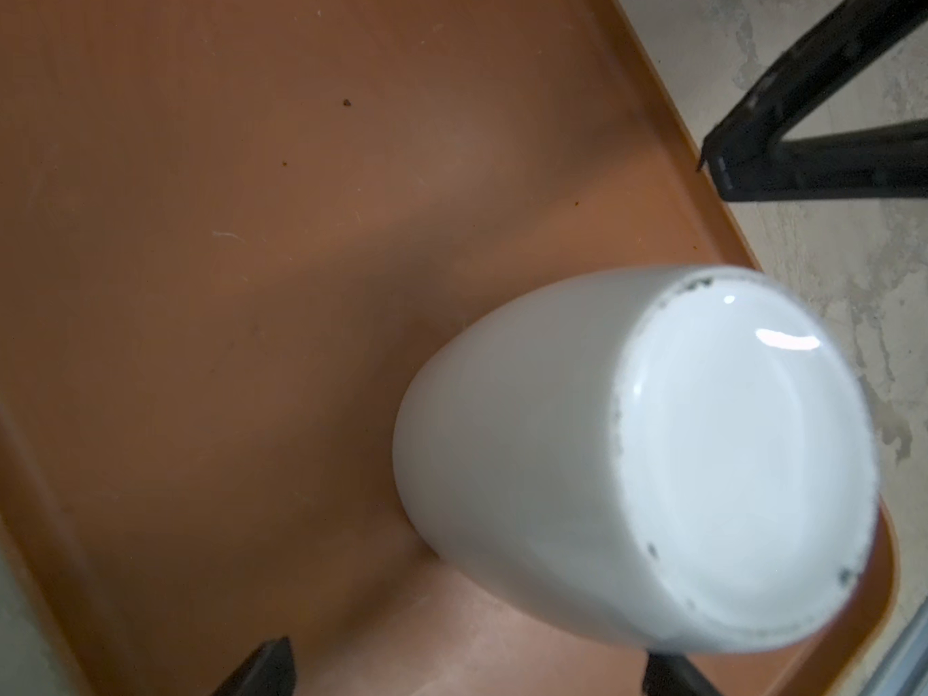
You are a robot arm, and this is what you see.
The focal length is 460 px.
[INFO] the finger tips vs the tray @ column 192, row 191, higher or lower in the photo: Lower.
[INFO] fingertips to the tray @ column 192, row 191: 3 inches left / 3 inches up / 4 inches forward.
